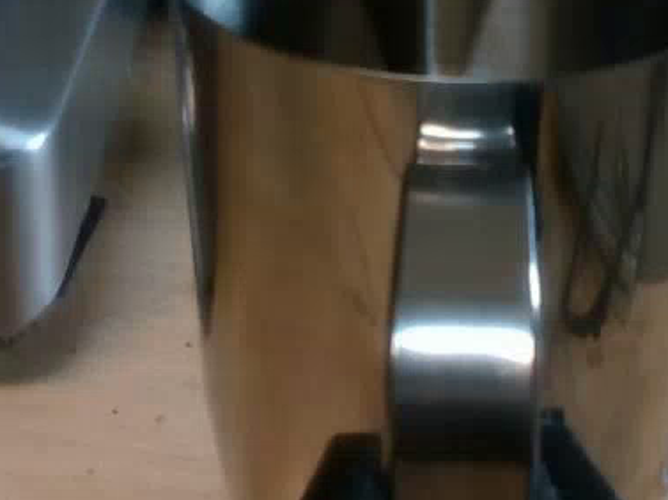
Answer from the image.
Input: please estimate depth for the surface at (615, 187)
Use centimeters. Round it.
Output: About 13cm.
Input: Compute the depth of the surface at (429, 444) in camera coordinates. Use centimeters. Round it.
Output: Close to 9cm.
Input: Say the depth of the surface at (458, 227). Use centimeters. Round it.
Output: 10cm, roughly.
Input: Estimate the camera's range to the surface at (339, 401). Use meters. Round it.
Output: 0.15m or so.
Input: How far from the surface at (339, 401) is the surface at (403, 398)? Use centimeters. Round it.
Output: approx 6cm
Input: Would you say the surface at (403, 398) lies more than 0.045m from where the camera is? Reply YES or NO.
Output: YES
